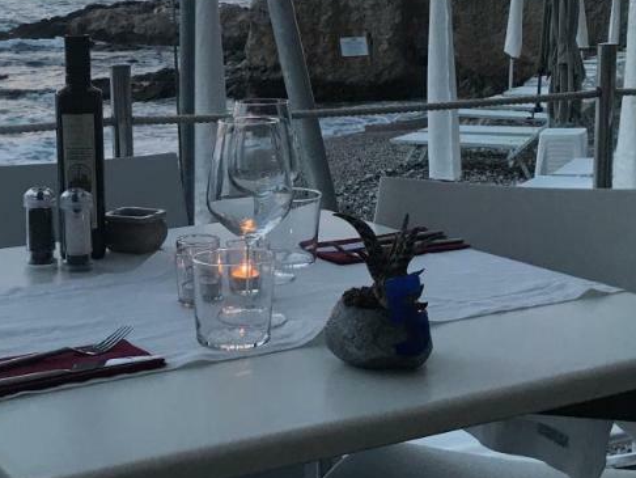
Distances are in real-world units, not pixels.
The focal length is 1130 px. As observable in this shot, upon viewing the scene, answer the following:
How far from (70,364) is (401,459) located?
0.68m

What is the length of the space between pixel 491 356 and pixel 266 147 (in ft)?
1.26

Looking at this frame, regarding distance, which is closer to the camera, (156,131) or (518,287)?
(518,287)

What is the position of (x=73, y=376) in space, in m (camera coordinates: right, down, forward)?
(-0.23, 0.13, 1.06)

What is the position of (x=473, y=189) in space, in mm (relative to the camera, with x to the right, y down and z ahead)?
(248, -81, 1889)

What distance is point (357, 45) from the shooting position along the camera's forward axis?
72.1 ft

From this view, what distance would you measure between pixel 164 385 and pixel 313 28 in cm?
2598

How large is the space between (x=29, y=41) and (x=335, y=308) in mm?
25419

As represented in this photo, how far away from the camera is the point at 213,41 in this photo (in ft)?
14.3

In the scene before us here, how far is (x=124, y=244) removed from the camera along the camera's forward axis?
5.23 ft

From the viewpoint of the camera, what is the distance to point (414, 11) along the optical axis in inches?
1028

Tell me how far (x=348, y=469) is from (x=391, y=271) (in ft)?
1.78

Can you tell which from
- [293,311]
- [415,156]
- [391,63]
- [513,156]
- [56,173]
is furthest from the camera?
[391,63]

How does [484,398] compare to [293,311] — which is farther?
[293,311]

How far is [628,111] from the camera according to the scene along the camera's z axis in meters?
3.29

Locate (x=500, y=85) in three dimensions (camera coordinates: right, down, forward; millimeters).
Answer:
(4315, -3679, 27942)

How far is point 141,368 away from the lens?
110 cm

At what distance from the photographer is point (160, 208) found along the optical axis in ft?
6.50

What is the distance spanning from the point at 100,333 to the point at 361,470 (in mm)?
522

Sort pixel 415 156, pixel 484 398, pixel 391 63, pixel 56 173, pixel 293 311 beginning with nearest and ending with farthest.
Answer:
pixel 484 398 → pixel 293 311 → pixel 56 173 → pixel 415 156 → pixel 391 63

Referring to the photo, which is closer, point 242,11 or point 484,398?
point 484,398

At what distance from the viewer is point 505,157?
20868 millimetres

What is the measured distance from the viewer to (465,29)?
2702cm
